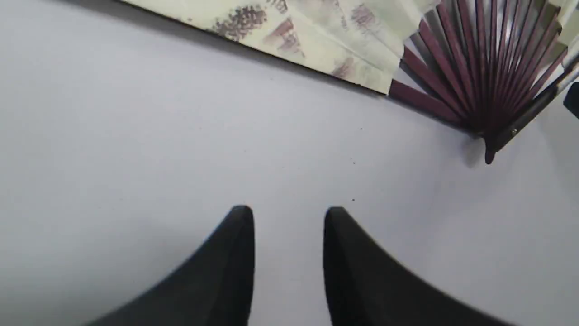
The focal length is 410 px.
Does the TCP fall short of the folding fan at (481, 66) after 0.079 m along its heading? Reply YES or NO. YES
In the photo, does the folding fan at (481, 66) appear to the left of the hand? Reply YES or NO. NO
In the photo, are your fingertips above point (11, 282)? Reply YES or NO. YES
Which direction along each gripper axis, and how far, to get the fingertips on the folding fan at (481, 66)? right 0.134 m, up 0.020 m and forward 0.174 m
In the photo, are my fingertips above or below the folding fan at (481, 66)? below
